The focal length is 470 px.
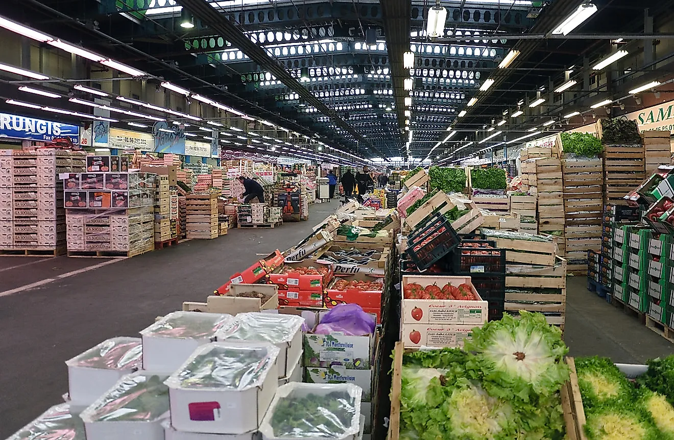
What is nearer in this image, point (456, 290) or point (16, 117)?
point (456, 290)

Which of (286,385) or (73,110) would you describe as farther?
(73,110)

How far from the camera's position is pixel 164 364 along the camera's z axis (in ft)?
7.88

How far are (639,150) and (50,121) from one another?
21614mm

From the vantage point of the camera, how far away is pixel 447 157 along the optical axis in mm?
63031

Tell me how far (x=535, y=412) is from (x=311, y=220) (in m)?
19.1

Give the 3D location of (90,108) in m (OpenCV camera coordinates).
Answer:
(-10.54, -4.77, 19.98)

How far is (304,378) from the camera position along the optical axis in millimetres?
2982

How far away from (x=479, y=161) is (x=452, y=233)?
4133 centimetres

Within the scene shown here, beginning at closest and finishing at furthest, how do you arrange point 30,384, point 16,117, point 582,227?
point 30,384 → point 582,227 → point 16,117

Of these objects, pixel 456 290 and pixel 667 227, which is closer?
pixel 456 290

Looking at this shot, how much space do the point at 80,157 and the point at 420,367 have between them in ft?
37.9

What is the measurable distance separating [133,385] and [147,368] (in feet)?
0.58

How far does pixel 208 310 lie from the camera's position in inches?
142

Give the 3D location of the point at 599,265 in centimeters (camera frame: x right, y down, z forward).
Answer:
(427, 74, 763)

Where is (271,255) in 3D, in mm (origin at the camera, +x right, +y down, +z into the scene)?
(-860, 469, 6141)

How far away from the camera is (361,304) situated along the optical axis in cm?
467

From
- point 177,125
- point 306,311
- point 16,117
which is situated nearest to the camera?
point 306,311

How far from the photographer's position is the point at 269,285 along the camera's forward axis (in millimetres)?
4055

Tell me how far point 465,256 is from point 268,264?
6.93 feet

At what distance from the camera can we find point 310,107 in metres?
27.4

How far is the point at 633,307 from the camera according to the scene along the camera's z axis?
6.34 metres

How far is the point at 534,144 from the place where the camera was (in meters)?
26.0
